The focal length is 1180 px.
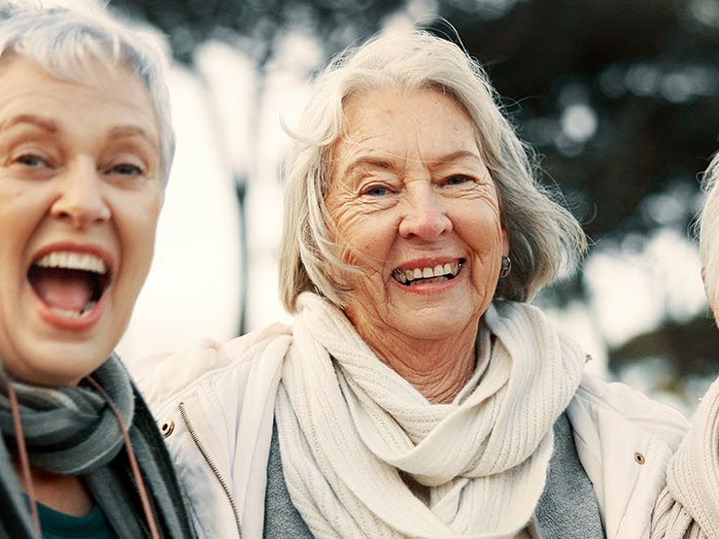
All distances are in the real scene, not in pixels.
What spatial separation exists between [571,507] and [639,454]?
0.23m

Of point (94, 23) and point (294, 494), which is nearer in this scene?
point (94, 23)

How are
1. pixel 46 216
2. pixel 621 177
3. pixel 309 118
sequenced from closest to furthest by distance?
pixel 46 216, pixel 309 118, pixel 621 177

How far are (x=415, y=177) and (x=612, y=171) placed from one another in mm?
10250

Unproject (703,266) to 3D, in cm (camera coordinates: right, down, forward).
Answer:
(84, -1, 287)

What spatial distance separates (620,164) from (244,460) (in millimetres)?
10806

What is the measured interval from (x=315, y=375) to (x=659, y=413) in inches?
36.9

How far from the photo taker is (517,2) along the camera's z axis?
12.7 metres

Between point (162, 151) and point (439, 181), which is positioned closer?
point (162, 151)

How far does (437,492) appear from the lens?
2965 mm

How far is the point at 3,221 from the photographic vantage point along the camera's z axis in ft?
6.64

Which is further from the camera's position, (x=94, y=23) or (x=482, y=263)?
(x=482, y=263)

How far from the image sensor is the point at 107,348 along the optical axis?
2.19m

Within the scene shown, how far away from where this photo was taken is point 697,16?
42.9 ft

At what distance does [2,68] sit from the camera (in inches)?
81.7

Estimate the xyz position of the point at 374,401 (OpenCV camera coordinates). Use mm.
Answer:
(39, 341, 3058)

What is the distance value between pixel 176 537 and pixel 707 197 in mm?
1507

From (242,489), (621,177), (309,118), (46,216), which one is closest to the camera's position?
(46,216)

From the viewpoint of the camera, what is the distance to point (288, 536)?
2.82m

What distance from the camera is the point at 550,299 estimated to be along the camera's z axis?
12640 millimetres

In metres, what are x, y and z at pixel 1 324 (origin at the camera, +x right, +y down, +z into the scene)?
(-0.62, 0.10, 2.07)

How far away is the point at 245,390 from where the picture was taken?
9.86ft

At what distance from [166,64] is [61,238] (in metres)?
0.44
